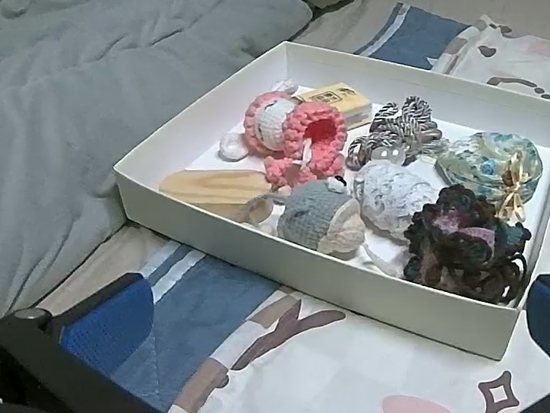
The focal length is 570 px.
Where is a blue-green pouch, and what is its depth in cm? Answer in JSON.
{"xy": [489, 162], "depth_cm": 44.7}
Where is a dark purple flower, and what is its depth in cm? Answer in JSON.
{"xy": [463, 238], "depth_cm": 32.9}
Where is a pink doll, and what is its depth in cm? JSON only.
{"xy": [292, 135], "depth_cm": 43.7}
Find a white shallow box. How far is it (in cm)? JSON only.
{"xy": [318, 280], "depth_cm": 35.4}
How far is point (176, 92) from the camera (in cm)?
49.6
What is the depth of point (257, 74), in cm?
56.3
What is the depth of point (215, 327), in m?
0.333
